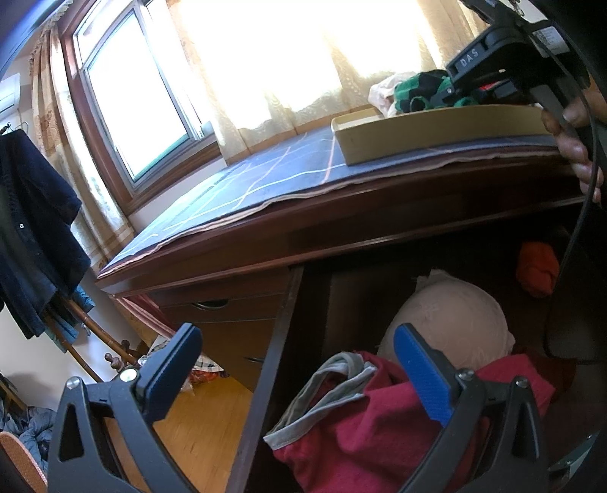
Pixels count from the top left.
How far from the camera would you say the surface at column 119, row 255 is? 33.4 cm.
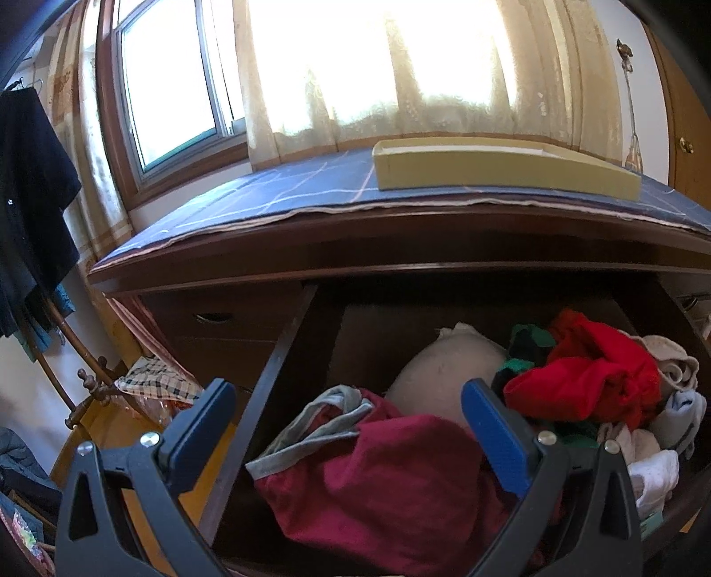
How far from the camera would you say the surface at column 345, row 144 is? 66.6 cm.
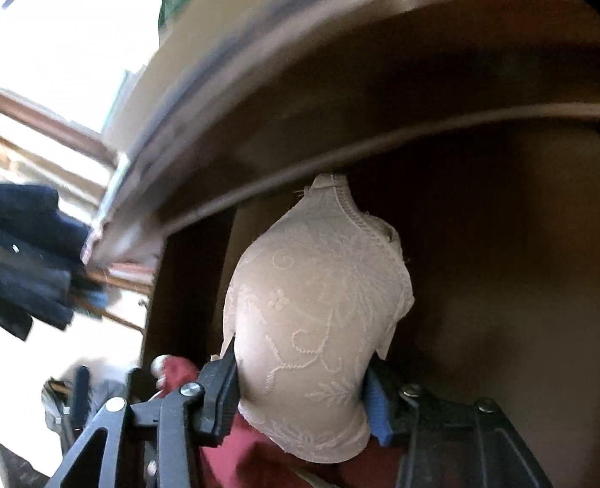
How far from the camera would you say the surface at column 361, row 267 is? 9.7 cm.
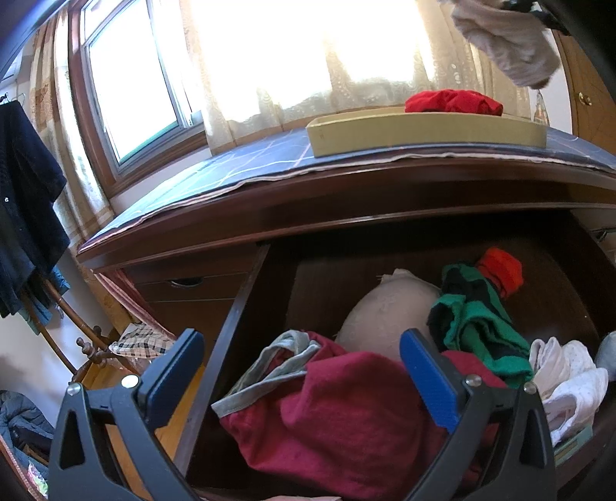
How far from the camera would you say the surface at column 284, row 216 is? 20.4 cm.
